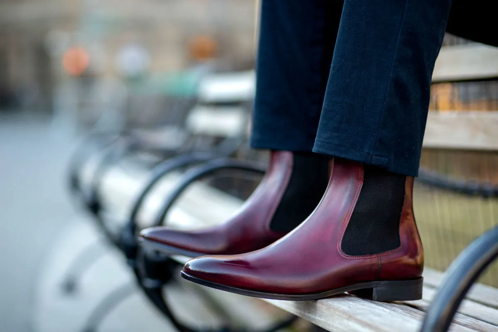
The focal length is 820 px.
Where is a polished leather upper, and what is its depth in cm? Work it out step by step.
Location: (319, 250)
Edges: (187, 274), (415, 224)
Size in the image = √((415 − 187)² + (274 − 224)²) = 233 px
Real size ≈ 28.5 cm
Depth = focal length × real size / size in the image = 820 × 28.5 / 233 = 100.3 cm
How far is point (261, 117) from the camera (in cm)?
118.9
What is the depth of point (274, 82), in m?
1.189
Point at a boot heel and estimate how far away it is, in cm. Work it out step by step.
Location: (393, 291)
Edges: (350, 293), (423, 287)
Size in the image = √((423 − 350)² + (293 − 287)²) = 73 px
Real size ≈ 9.1 cm
Depth = focal length × real size / size in the image = 820 × 9.1 / 73 = 102.2 cm
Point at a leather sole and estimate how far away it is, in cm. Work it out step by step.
Location: (358, 291)
Edges: (182, 277), (420, 291)
Size in the image = √((420 − 182)² + (291 − 277)²) = 238 px
Real size ≈ 29.6 cm
Depth = focal length × real size / size in the image = 820 × 29.6 / 238 = 102.0 cm
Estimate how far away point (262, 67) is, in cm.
119.7
